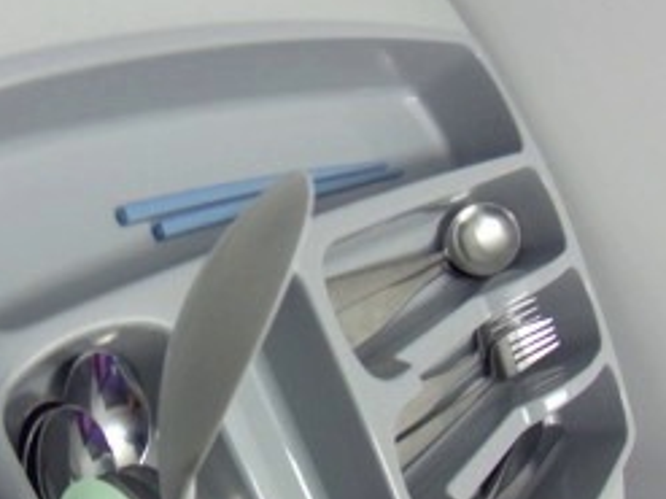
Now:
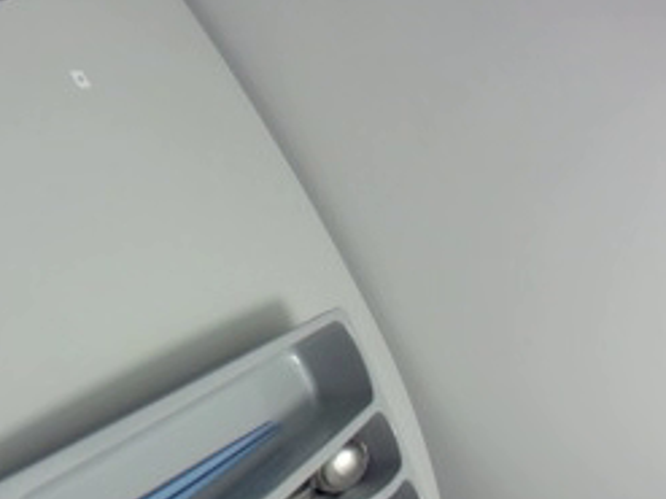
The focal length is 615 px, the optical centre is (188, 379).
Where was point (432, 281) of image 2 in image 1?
[580, 63]
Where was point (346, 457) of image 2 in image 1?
[492, 227]
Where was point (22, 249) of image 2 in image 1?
out of view
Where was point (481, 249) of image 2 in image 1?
[632, 22]
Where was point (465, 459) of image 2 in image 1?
[630, 298]
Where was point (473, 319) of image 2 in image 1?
[632, 110]
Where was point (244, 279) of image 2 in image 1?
[338, 5]
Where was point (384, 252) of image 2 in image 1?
[518, 29]
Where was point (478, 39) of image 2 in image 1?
out of view
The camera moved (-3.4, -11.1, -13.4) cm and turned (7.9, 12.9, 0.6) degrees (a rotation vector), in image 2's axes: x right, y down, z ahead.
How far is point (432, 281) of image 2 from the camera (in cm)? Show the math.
Match in image 1: (580, 63)
Lens distortion: too large to triangulate
Estimated depth ≈ 65.0 cm
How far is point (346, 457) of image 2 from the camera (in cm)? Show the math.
Match in image 1: (492, 227)
Lens distortion: too large to triangulate
Estimated depth ≈ 50.0 cm
